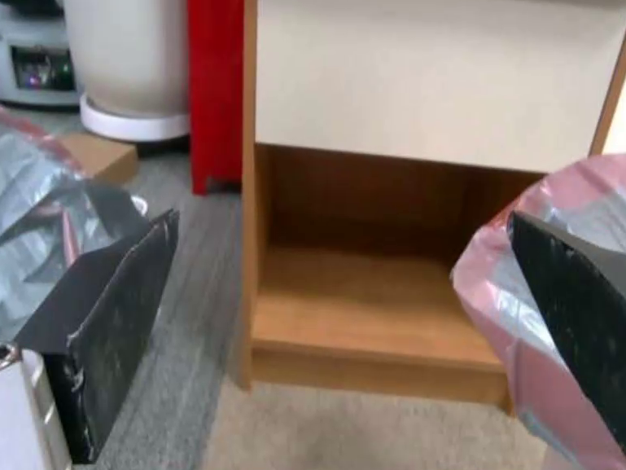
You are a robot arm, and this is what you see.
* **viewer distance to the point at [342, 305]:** 0.61 metres
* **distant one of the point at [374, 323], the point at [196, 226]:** the point at [196, 226]
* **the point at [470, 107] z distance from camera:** 0.41 metres
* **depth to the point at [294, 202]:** 0.80 metres
